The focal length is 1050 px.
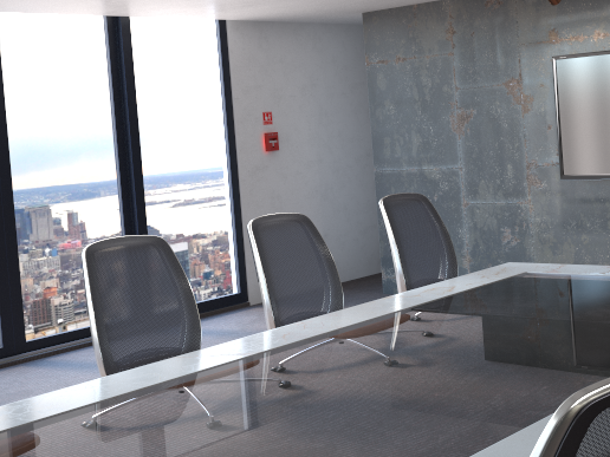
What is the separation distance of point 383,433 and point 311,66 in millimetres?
7560

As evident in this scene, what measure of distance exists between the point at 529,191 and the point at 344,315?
13.8ft

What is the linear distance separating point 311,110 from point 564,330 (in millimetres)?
6460

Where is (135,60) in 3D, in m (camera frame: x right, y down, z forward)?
(-1.38, -1.37, 8.59)

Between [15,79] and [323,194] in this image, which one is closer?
[15,79]

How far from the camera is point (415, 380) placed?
3309 millimetres

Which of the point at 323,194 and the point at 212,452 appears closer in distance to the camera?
the point at 212,452

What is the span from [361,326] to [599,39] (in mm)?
4391

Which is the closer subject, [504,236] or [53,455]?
[53,455]

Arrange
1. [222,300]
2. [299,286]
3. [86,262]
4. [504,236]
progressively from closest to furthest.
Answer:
1. [86,262]
2. [299,286]
3. [504,236]
4. [222,300]

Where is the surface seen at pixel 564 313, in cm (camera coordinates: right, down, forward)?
(103, 34, 414)

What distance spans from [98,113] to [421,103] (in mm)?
2696

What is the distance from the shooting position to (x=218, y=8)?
8214 millimetres

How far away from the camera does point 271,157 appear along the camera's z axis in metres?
9.68

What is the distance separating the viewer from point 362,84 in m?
10.6

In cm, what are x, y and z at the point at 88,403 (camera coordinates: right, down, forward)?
(-68, 55, 340)

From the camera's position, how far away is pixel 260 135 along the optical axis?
31.4ft

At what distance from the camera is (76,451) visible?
9.51ft

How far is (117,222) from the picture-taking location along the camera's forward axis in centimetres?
857

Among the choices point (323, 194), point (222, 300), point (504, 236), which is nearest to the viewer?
point (504, 236)

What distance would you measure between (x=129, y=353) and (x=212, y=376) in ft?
2.47

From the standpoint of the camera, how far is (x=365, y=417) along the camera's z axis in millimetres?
2959

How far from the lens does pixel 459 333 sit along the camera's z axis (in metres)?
3.95
